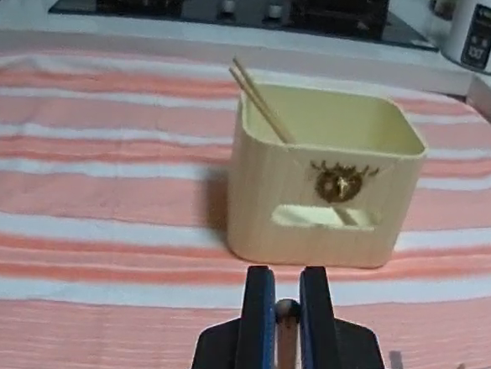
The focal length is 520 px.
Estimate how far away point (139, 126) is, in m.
0.654
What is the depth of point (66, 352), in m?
0.339
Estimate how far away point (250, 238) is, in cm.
45.8
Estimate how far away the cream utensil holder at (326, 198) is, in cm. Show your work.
True size ≈ 16.2 cm
Edges: (230, 169), (414, 189)
Size in the image = √((414 − 230)² + (189 − 169)²) = 185 px
Distance from the camera = focal length × true size / size in the image = 520 × 16.2 / 185 = 45.5 cm
